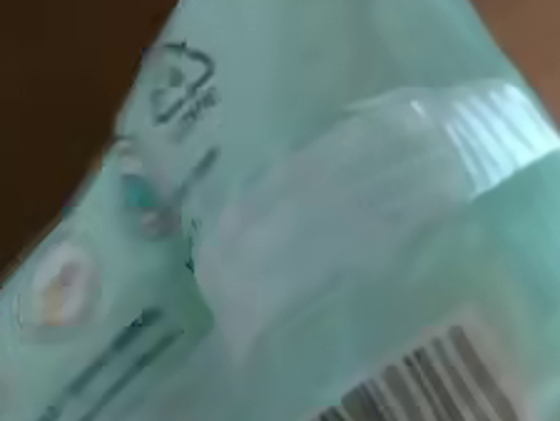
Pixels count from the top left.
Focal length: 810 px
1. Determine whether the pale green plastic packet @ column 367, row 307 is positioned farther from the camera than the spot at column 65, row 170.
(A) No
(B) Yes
(A) No
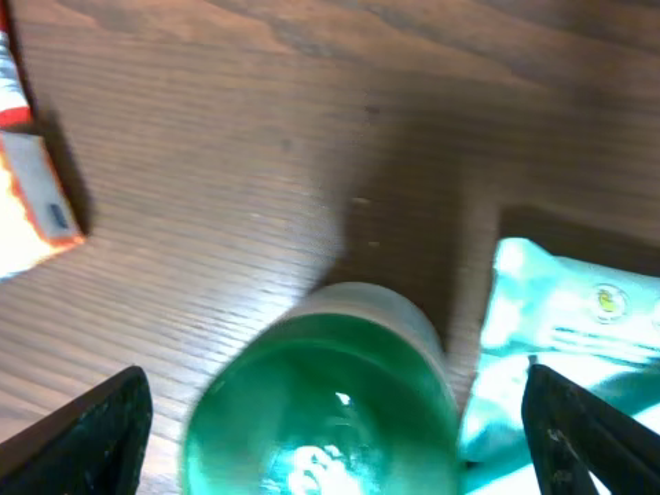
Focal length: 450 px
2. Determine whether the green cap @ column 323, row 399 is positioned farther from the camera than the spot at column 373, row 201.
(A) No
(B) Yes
(A) No
